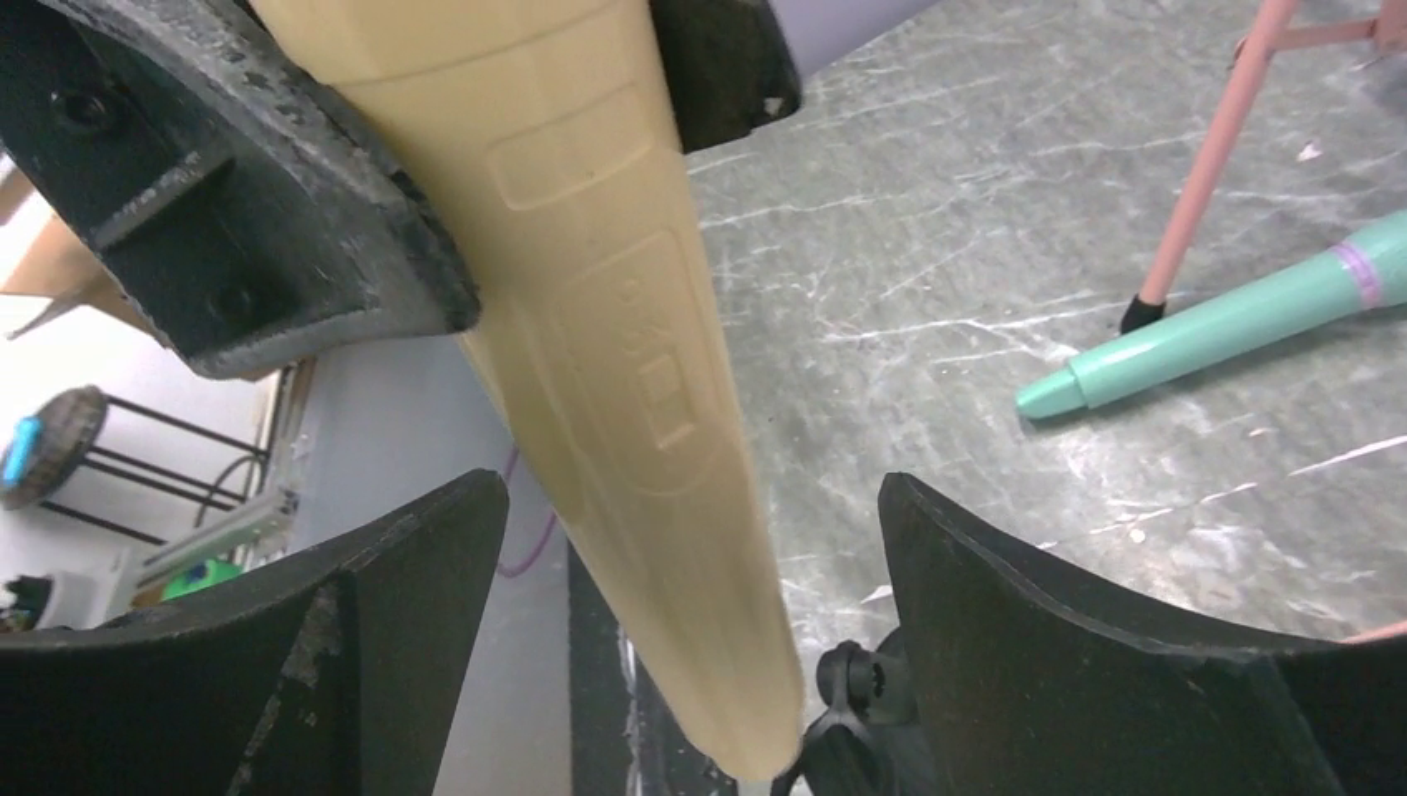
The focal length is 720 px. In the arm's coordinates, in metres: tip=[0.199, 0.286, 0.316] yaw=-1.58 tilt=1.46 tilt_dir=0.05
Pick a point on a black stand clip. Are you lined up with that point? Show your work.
Black stand clip: pixel (843, 694)
Spot straight below the gripper: (688, 484)
Offset right in the image: about -0.014 m (measured parallel to the ground, though from here the point appears right of the landing spot)
Offset up in the image: about -0.021 m
Image right, in the arm's axes = (cos(yaw), sin(yaw)) = (cos(-1.58), sin(-1.58)) = (-0.009, -1.000)
Image up, in the arm's axes = (-sin(yaw), cos(yaw)) = (1.000, -0.009)
Move = offset right * image right + offset up * image up = -0.014 * (-0.009, -1.000) + (-0.021) * (1.000, -0.009) = (-0.021, 0.014) m
Goal = tip + move = (0.199, 0.286) + (-0.021, 0.014) = (0.178, 0.300) m
Length of the move = sqrt((-0.021)^2 + 0.014^2) = 0.025 m
Lined up (within 0.02 m)? 0.025 >= 0.02, so no
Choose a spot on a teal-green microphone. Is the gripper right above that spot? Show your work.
Teal-green microphone: pixel (1230, 325)
Spot straight below the gripper: (688, 484)
Offset right in the image: about 0.160 m
Offset up in the image: about 0.168 m
Image right, in the arm's axes = (cos(yaw), sin(yaw)) = (cos(-1.58), sin(-1.58)) = (-0.009, -1.000)
Image up, in the arm's axes = (-sin(yaw), cos(yaw)) = (1.000, -0.009)
Move = offset right * image right + offset up * image up = 0.160 * (-0.009, -1.000) + 0.168 * (1.000, -0.009) = (0.167, -0.162) m
Goal = tip + move = (0.199, 0.286) + (0.167, -0.162) = (0.366, 0.124) m
Length of the move = sqrt(0.167^2 + (-0.162)^2) = 0.233 m
Lined up (within 0.02 m)? 0.233 >= 0.02, so no
